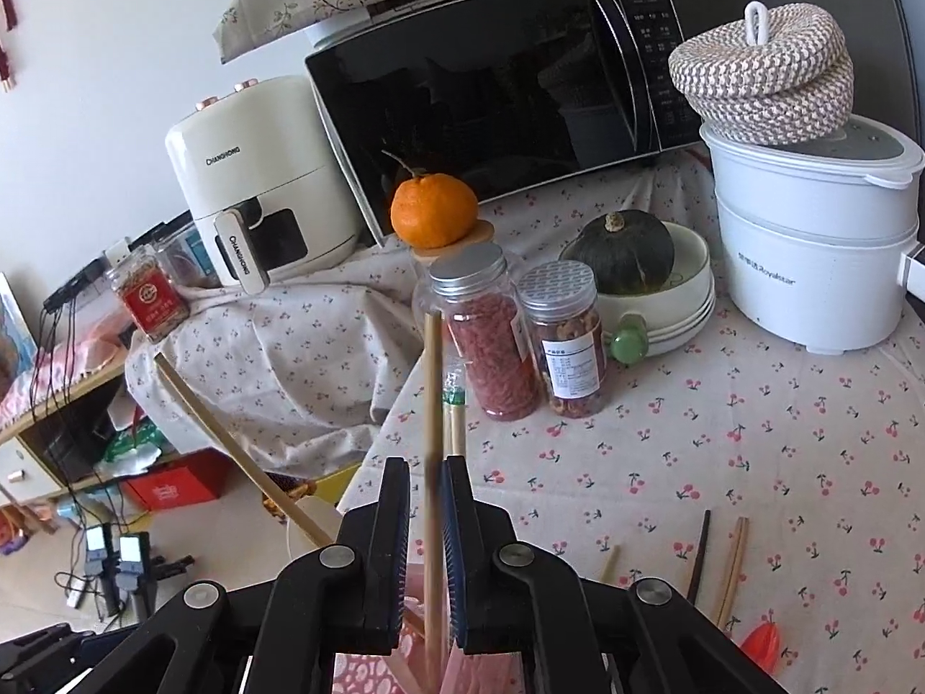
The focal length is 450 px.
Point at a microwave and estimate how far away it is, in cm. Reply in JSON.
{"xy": [514, 83], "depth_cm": 42.0}
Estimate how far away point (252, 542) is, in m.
0.783
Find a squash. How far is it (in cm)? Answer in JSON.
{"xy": [433, 206], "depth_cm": 37.9}
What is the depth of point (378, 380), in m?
0.609
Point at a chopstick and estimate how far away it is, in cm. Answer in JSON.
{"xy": [301, 522], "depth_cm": 17.4}
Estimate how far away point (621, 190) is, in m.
0.521
